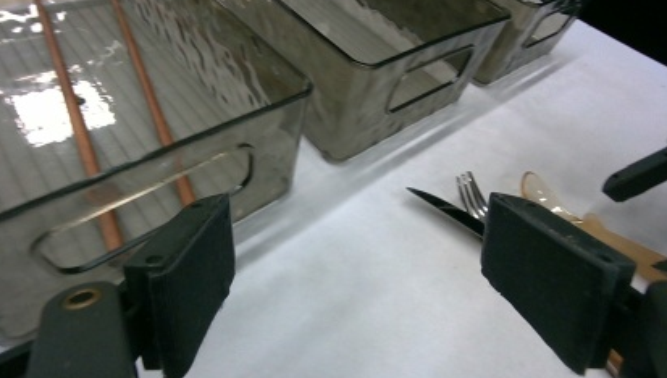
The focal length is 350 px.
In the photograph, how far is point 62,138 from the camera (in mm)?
204

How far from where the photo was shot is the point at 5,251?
105mm

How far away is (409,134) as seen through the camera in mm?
266

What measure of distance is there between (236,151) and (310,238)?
7.3 centimetres

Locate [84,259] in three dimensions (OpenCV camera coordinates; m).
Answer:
(-0.117, 0.033, 0.163)

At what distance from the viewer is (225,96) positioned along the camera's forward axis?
0.753 feet

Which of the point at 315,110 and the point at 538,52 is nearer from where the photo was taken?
the point at 315,110

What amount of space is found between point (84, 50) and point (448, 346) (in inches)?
12.14

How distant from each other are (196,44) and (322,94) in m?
0.096

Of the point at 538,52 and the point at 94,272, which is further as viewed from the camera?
the point at 538,52

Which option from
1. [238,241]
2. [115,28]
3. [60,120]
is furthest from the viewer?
[115,28]

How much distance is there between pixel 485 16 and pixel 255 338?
26.3 centimetres

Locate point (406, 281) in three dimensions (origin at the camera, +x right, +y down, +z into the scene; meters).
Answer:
(0.040, 0.051, 0.192)

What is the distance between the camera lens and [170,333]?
0.065 m

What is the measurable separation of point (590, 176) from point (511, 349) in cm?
17.5

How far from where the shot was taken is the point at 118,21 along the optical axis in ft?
0.921

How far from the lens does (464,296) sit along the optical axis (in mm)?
193

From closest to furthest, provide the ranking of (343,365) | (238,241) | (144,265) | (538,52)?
(144,265) < (343,365) < (238,241) < (538,52)

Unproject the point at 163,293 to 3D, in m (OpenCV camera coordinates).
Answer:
(-0.030, 0.019, 0.062)

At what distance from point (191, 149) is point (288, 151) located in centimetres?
5.8

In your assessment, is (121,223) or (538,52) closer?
(121,223)

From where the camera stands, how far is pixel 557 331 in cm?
7.4

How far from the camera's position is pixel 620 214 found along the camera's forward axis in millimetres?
257
